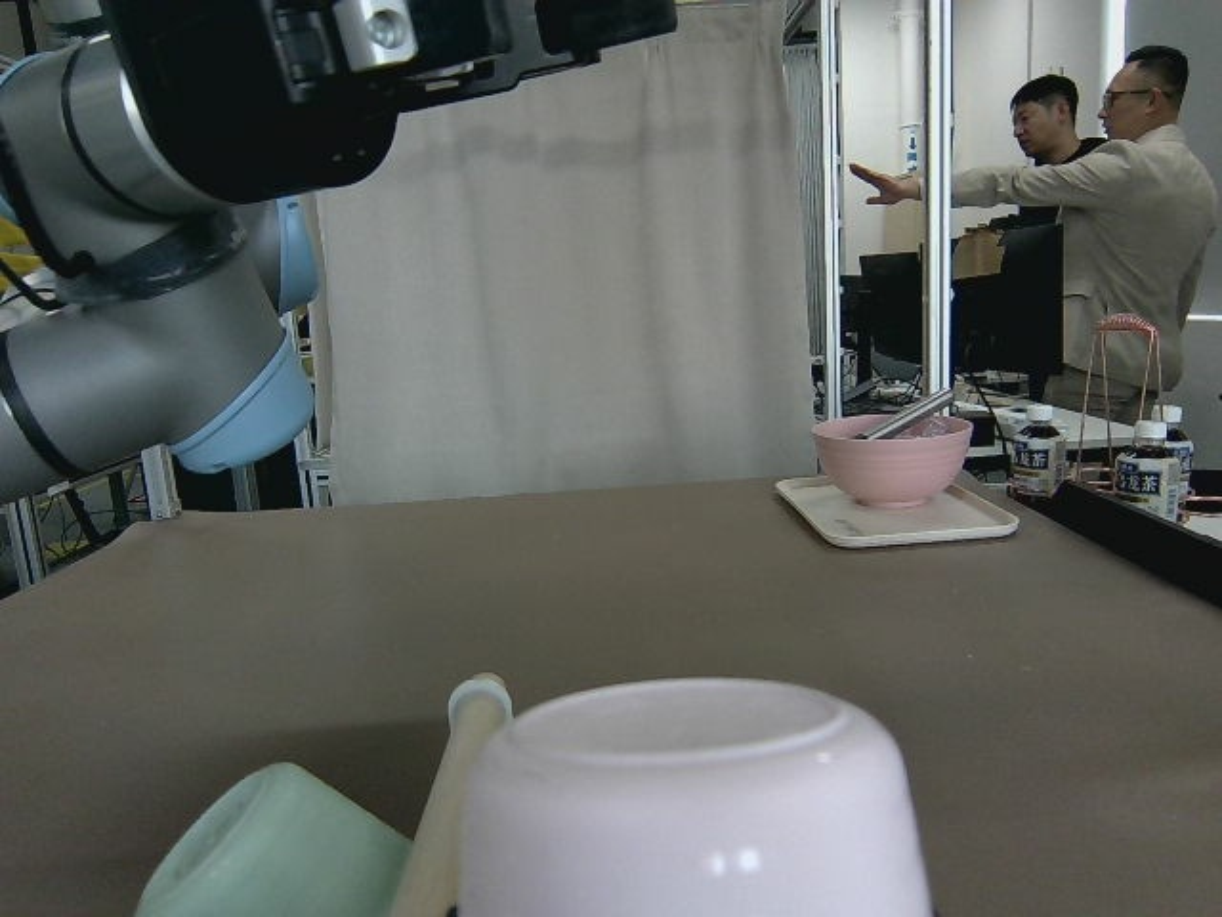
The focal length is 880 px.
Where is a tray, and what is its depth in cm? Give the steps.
Pixel: (957, 514)
Opposite edges: (797, 509), (1016, 524)
Span in the image = √((1016 − 797)² + (524 − 509)²) = 220 px
Physical span ≈ 25.5 cm
Depth = focal length × physical span / span in the image = 880 × 25.5 / 220 = 102.0 cm
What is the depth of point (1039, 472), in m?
1.102
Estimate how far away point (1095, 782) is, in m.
0.508
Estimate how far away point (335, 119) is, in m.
0.280
